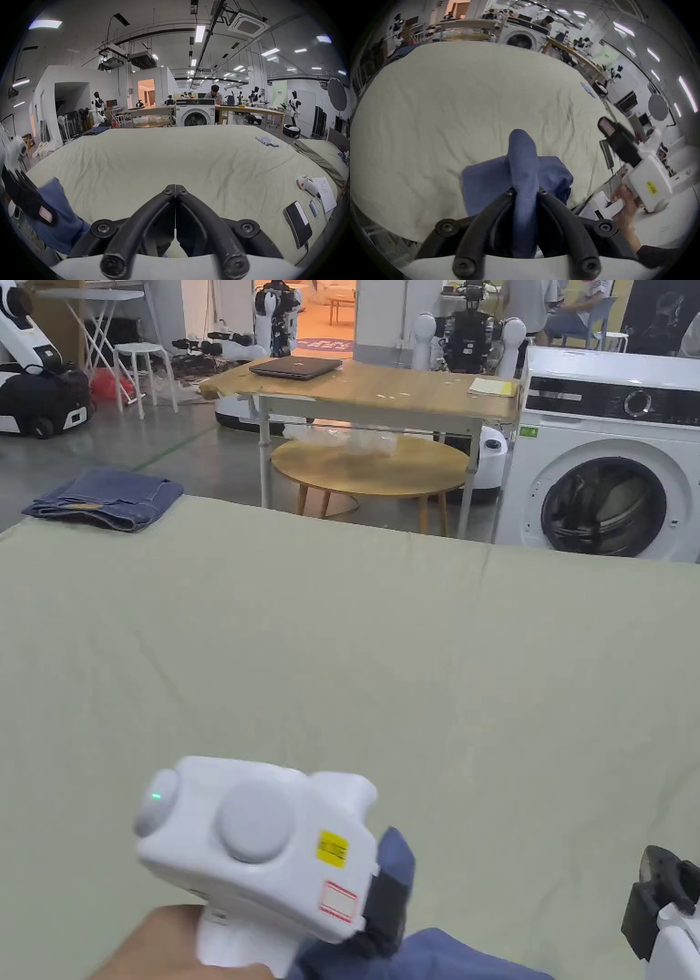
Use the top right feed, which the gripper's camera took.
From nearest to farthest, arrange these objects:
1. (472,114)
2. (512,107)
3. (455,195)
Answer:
(455,195), (472,114), (512,107)

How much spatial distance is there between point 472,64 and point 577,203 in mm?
687

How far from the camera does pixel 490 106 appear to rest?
0.293 metres

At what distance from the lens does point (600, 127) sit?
0.606ft

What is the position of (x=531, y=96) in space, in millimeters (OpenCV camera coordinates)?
(26, -174, 386)

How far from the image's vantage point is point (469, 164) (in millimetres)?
208

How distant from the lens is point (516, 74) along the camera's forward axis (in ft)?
1.375

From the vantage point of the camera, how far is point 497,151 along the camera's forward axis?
0.814ft

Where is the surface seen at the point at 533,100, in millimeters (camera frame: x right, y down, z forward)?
(33, -155, 380)

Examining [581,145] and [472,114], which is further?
[581,145]

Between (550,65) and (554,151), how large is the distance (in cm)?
74.6

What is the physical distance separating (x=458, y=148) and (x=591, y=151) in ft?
1.589

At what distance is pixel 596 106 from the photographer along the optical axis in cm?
66.1

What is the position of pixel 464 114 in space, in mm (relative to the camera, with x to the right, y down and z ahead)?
(-167, -72, 248)

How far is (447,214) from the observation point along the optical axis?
0.141 metres

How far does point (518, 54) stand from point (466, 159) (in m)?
0.732

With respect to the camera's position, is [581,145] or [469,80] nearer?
[469,80]

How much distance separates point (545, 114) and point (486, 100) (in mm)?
210

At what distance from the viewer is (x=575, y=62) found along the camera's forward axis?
3.105 metres

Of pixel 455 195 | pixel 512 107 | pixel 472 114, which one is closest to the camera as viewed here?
pixel 455 195

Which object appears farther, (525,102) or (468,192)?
(525,102)

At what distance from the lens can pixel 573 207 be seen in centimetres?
25.9

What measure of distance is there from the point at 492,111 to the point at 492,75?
19.2 centimetres
